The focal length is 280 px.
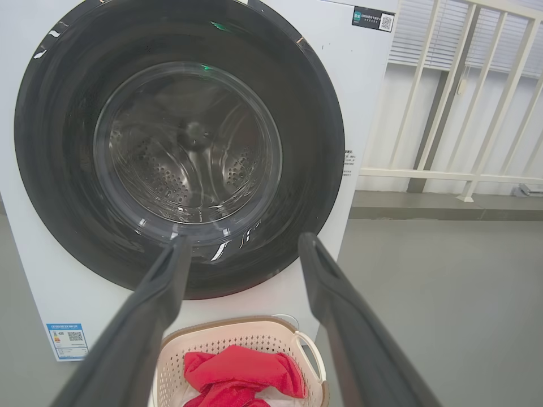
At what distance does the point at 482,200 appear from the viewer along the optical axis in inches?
65.57

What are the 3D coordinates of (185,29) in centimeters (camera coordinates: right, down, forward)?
(-10.7, -21.7, 32.5)

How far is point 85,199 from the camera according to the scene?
0.391 meters

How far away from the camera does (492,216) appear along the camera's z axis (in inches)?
62.14

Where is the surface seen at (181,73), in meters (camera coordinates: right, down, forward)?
(-0.123, -0.180, 0.364)

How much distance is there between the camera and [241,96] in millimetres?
398

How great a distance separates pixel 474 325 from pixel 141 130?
3.279ft

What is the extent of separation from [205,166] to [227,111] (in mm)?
102

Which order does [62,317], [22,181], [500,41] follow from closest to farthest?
[22,181], [62,317], [500,41]

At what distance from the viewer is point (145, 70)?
0.348 meters

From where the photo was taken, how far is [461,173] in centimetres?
159.3

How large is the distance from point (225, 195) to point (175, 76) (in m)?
0.213

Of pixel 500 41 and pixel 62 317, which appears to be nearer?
pixel 62 317

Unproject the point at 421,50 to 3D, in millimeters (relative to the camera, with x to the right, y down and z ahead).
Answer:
(699, -720, 1316)

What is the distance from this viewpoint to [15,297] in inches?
26.41

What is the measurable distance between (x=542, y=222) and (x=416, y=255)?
1035 mm

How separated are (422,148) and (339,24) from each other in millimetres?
1382

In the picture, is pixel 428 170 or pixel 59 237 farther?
pixel 428 170

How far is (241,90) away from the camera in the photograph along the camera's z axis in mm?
392

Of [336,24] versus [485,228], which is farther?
[485,228]

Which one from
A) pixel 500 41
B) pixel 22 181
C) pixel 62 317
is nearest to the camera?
pixel 22 181

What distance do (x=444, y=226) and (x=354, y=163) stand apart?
4.054 ft

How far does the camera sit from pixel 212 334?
54.0 cm
